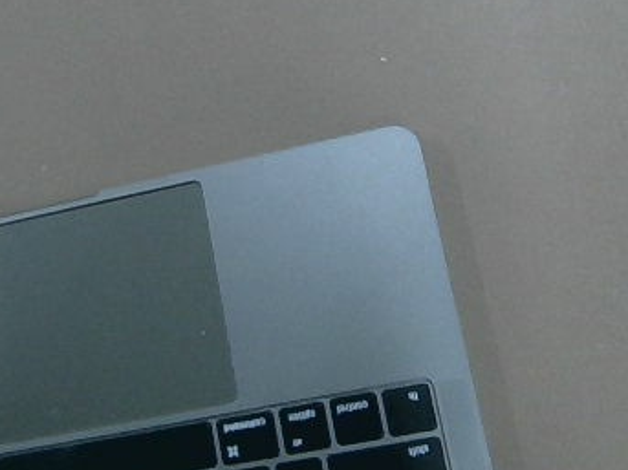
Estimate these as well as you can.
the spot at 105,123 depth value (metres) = 0.34
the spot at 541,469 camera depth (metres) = 0.31
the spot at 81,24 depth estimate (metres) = 0.35
